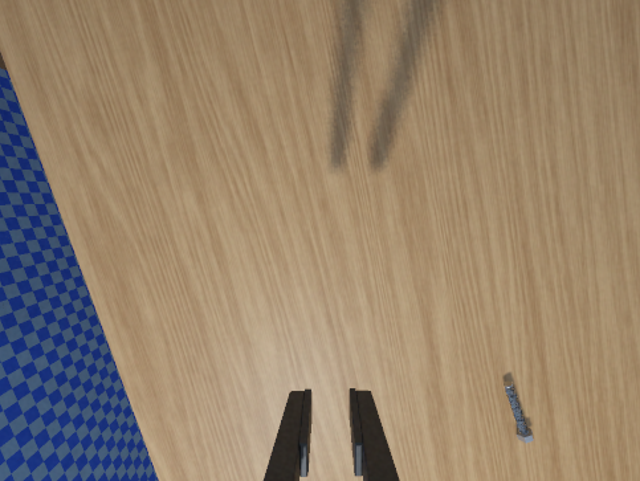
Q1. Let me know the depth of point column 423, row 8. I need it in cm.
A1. 18.1

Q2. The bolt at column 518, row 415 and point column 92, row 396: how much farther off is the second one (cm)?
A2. 27.6

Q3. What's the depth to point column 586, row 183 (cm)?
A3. 19.2

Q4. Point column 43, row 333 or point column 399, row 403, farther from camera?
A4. point column 43, row 333

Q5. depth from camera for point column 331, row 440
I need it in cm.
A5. 22.2

